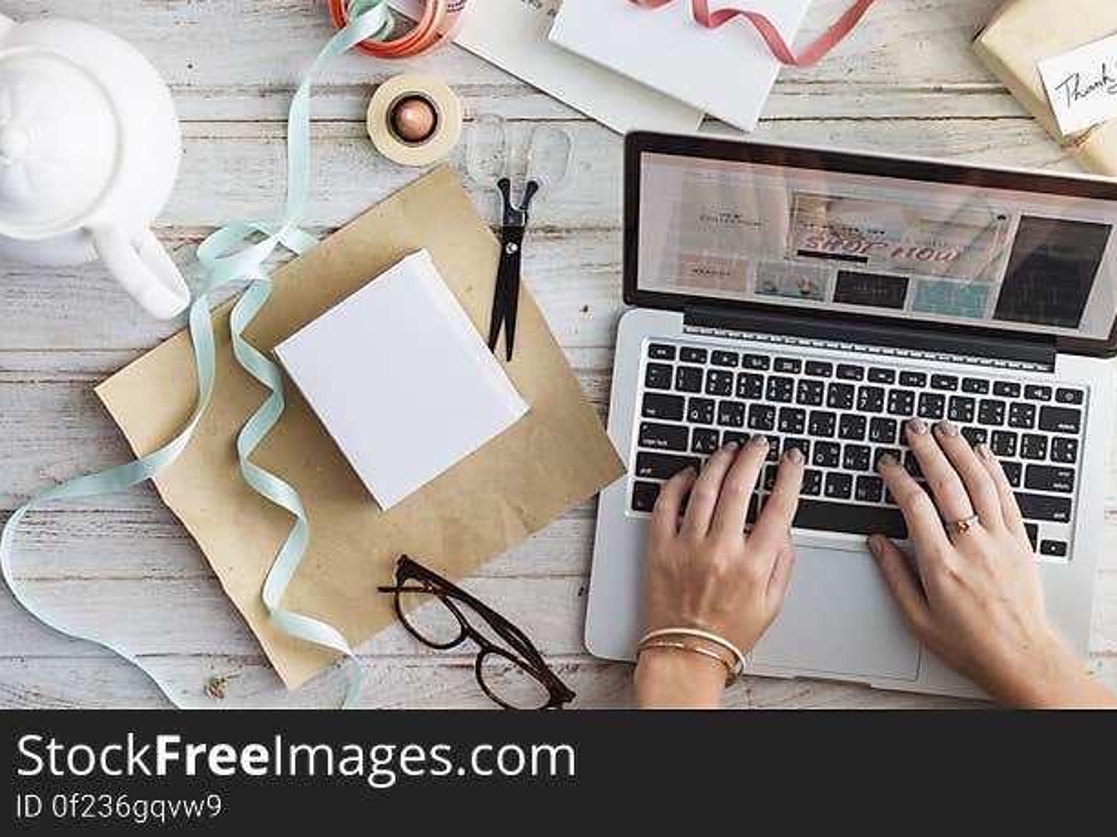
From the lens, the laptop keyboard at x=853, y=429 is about 53 inches away.
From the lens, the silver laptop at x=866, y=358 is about 52 inches away.
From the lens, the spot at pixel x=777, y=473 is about 53 inches away.
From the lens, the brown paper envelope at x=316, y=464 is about 53 inches away.
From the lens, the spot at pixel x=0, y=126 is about 47 inches away.
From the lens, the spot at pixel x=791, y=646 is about 53 inches away.
